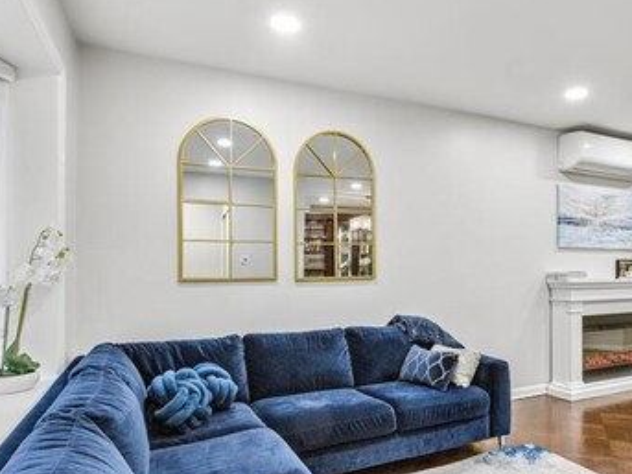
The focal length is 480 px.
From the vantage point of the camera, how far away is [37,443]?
1299mm

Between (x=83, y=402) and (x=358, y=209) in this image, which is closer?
(x=83, y=402)

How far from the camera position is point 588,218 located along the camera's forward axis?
4.56 meters

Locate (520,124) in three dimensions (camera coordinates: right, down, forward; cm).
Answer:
(195, -106, 435)

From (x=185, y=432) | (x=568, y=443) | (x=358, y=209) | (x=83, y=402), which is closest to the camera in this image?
(x=83, y=402)

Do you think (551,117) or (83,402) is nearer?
(83,402)

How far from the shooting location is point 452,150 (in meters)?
4.09

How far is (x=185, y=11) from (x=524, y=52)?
1.97 m

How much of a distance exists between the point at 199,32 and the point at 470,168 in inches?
93.9

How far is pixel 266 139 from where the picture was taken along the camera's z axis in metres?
3.54

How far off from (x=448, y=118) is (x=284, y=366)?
2488mm

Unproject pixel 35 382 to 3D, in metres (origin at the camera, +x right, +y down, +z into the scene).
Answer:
(-1.14, 0.62, 2.26)

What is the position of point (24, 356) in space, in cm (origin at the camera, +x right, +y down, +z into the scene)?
(-120, 52, 230)

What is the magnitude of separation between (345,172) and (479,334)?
1837 mm

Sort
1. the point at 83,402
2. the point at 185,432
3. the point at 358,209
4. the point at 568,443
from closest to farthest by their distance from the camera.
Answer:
the point at 83,402, the point at 185,432, the point at 568,443, the point at 358,209

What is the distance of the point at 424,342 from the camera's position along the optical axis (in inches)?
135

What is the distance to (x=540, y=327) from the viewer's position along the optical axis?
4.29m

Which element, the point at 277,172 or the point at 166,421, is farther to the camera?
the point at 277,172

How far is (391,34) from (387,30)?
0.05m

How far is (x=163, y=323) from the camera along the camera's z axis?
328cm

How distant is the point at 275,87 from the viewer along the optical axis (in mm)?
3595

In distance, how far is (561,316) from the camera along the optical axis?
13.9 feet

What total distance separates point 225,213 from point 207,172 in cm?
29
